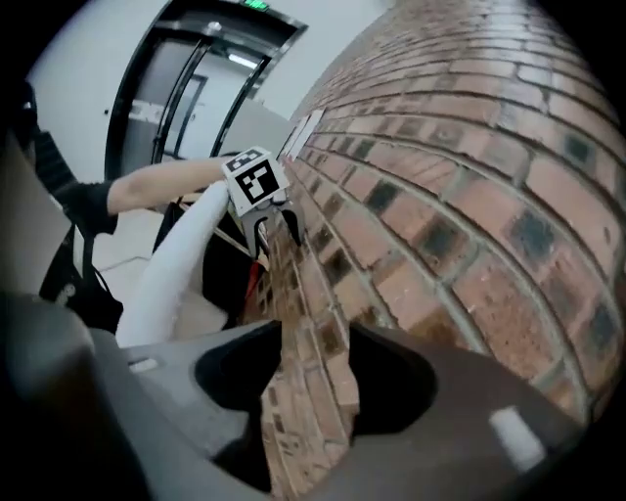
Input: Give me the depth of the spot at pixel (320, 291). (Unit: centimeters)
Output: 24.6 centimeters.
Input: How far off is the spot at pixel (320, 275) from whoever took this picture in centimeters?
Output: 25.7 centimeters.
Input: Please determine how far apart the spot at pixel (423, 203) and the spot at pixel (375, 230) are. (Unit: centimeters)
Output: 6.9 centimeters.
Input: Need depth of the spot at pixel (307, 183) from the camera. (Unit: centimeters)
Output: 41.0 centimeters.
